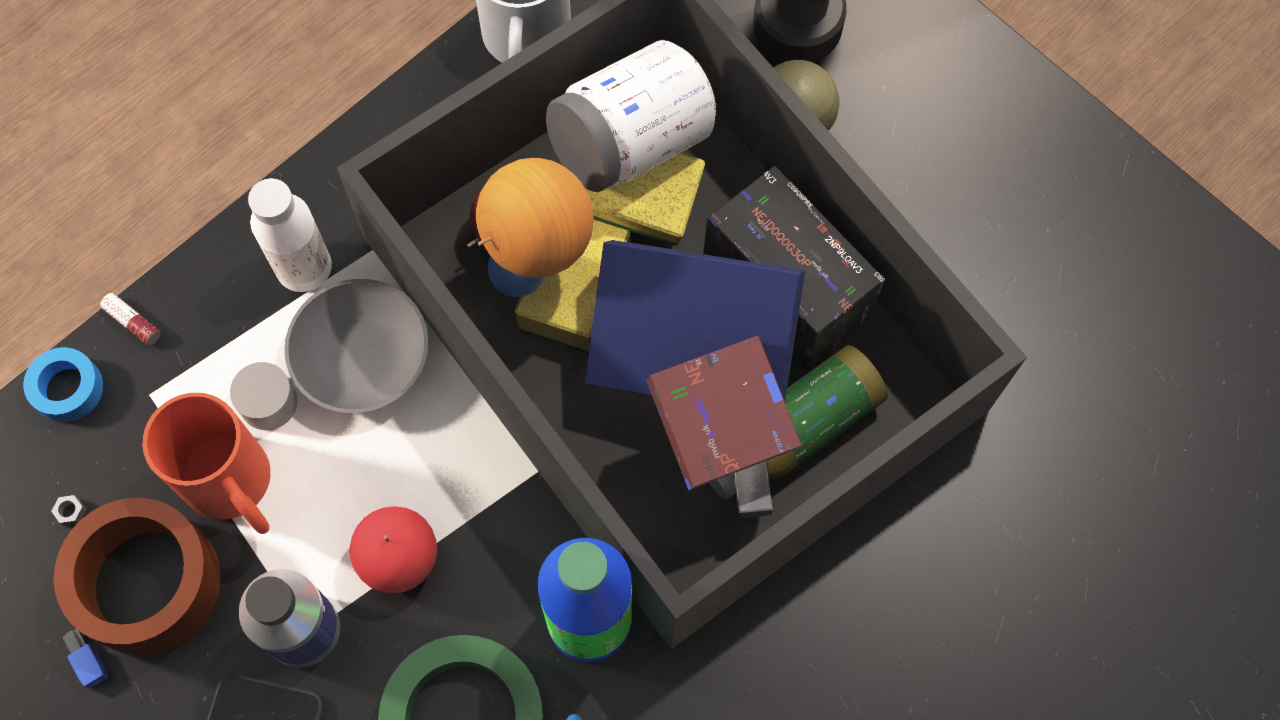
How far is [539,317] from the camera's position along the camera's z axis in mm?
1149

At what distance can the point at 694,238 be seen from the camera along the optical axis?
1.21 metres

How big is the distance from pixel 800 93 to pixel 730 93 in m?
0.06

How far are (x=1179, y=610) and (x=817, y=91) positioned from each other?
1.534 ft

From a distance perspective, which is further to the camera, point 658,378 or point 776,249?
point 776,249

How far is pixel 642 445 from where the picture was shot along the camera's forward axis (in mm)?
1157

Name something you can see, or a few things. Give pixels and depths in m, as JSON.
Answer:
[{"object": "plug", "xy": [84, 659], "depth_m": 1.090}, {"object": "bottle", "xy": [586, 598], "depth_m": 0.964}]

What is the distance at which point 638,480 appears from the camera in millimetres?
1147

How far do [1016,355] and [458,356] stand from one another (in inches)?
15.82

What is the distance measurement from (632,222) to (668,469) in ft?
0.61

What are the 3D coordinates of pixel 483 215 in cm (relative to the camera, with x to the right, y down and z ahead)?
(-10.8, -10.0, 106.9)

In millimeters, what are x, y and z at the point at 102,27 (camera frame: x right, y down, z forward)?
(-785, -486, 2267)

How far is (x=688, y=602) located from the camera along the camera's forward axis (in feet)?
3.28

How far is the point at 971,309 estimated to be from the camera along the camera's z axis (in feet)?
3.51

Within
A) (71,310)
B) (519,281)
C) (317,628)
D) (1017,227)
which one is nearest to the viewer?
(317,628)

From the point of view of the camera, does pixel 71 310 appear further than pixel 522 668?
Yes

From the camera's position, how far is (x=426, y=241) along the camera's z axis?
121.2 cm

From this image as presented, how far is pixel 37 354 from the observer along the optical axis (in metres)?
2.09
